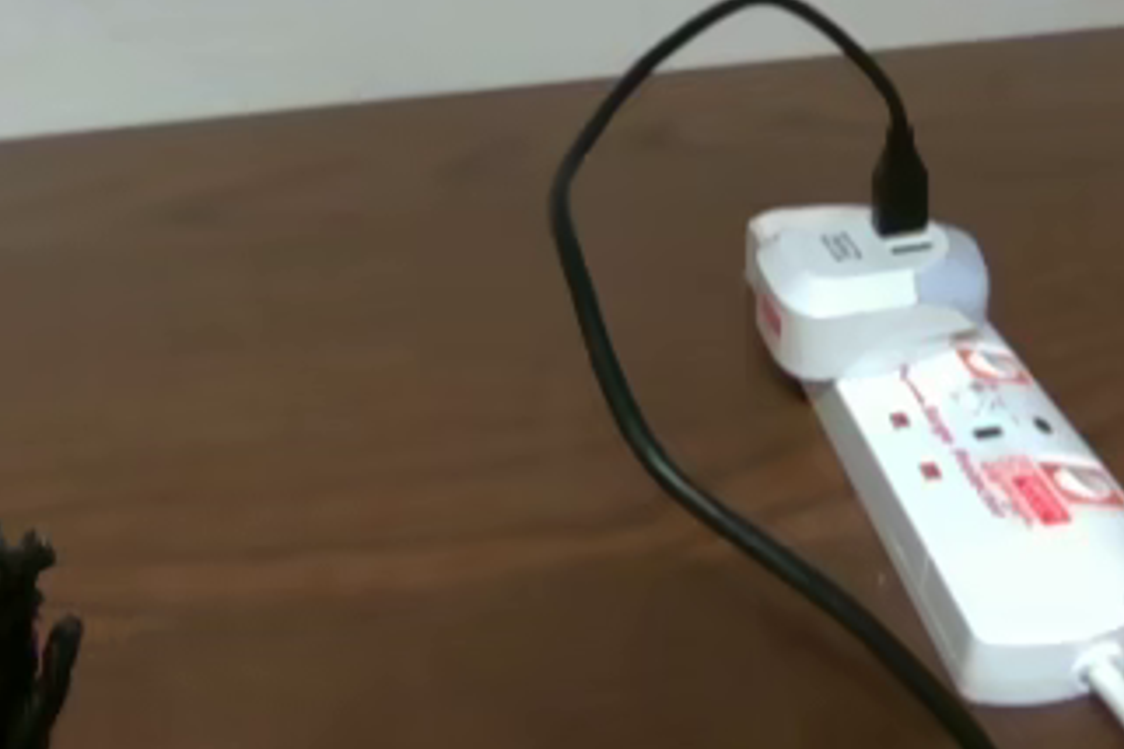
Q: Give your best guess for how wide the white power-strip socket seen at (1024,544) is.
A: ~6.6 centimetres
